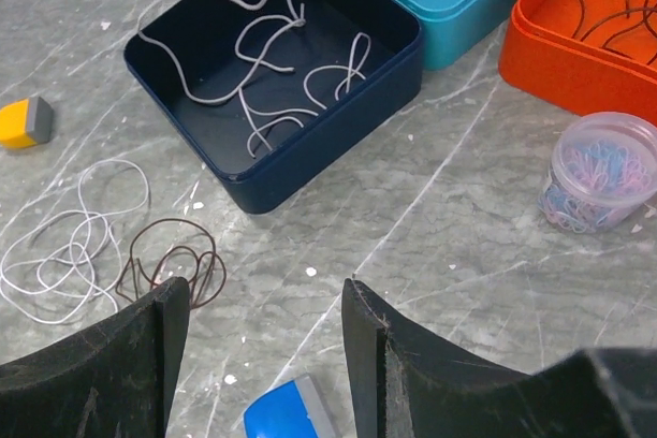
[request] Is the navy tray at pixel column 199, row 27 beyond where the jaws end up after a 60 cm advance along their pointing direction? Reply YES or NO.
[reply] NO
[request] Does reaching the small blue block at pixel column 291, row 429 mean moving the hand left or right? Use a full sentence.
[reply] The small blue block at pixel column 291, row 429 is positioned to the gripper's right.
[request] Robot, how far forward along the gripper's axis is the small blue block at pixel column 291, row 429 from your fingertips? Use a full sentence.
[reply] Looking down the gripper's axis, the fingertips are behind the small blue block at pixel column 291, row 429 by 0.4 in.
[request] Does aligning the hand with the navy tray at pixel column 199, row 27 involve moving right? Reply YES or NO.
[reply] NO
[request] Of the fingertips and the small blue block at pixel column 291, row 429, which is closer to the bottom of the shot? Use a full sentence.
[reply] The small blue block at pixel column 291, row 429 is closer to the bottom edge than the fingertips.
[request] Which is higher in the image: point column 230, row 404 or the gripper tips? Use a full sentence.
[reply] In the image, the gripper tips appear higher than point column 230, row 404.
